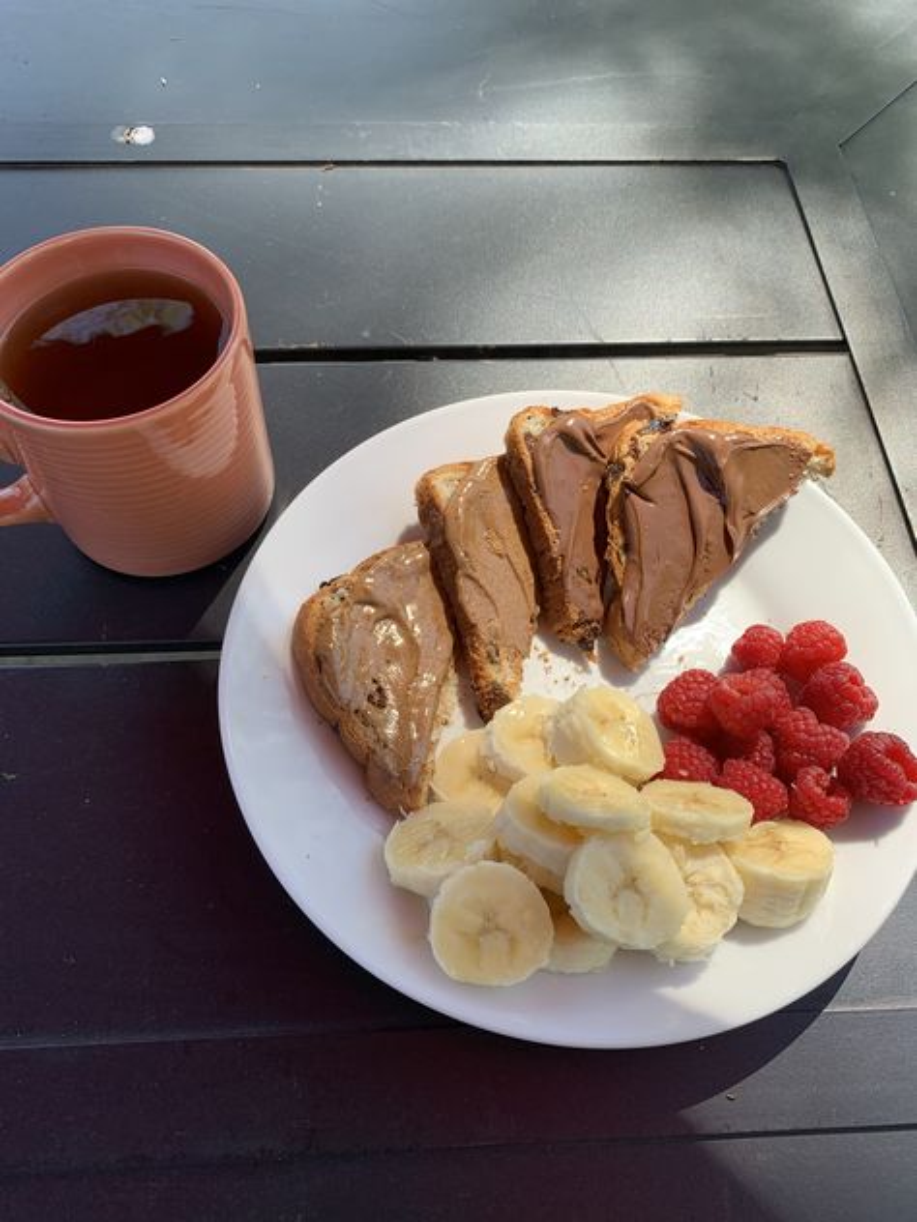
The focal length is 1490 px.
- depth of the slice of toast at pixel (382,668): 482 millimeters
- the raspberry at pixel (838,695) distance from viewpoint: 480 millimeters
- closest between point (589,706) and point (809,31): point (589,706)
